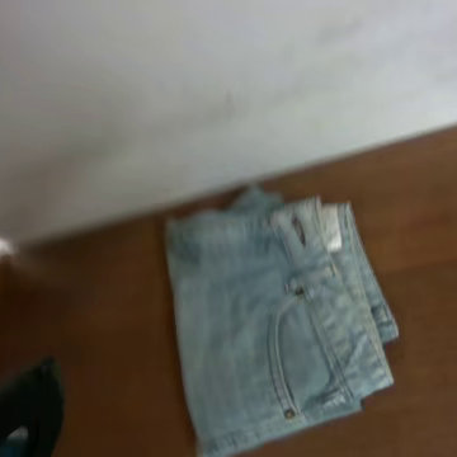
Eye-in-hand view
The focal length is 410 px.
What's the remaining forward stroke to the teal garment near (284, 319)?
25.5 centimeters or so.
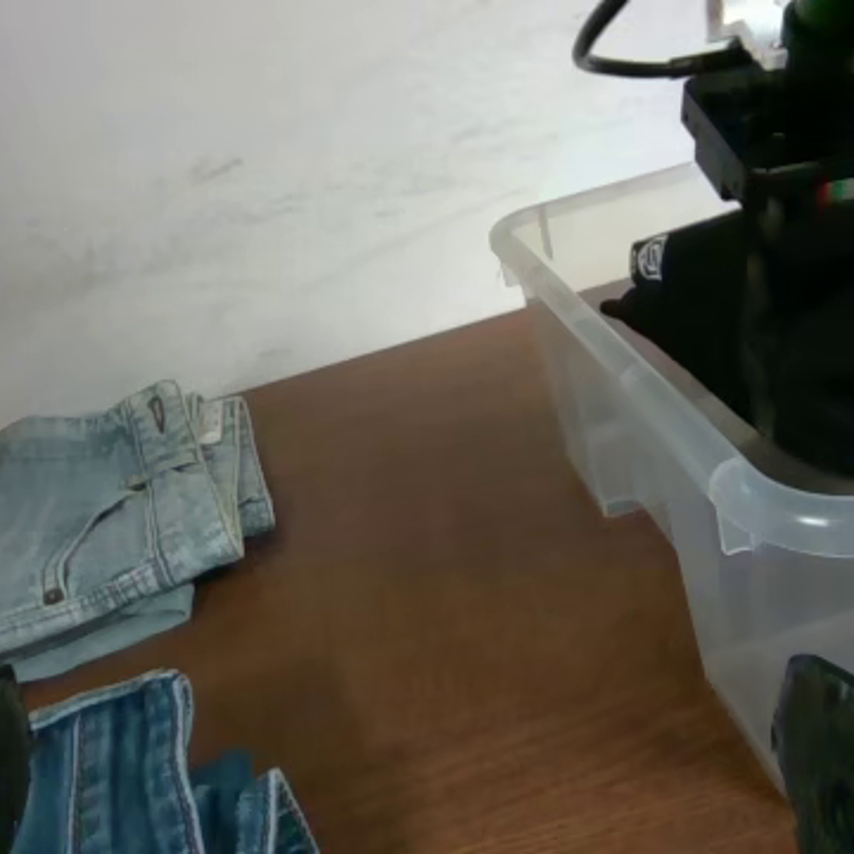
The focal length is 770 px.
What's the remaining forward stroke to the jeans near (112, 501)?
33.2 centimeters or so.
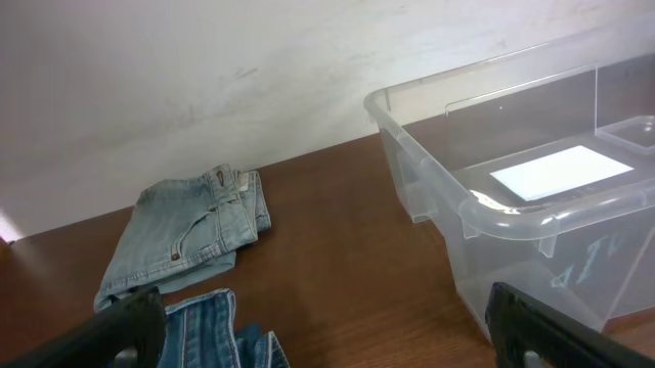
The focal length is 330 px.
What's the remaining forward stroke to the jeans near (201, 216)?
33.2 centimeters or so.
